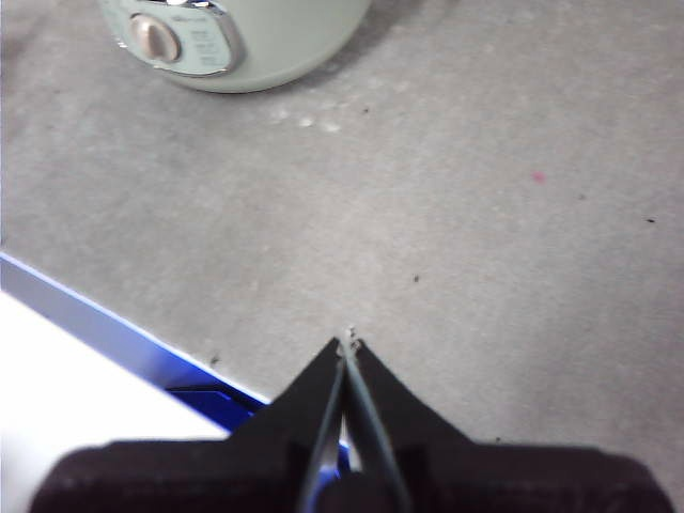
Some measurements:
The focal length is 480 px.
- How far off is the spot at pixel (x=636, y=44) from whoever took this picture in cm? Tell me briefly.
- 43.4cm, roughly.
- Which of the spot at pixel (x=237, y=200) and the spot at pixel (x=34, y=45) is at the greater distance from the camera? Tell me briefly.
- My answer is the spot at pixel (x=34, y=45).
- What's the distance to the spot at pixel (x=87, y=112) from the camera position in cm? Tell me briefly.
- Around 44.9cm.
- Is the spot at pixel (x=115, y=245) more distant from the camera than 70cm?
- No.
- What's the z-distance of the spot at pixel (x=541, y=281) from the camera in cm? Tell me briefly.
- Roughly 35.8cm.
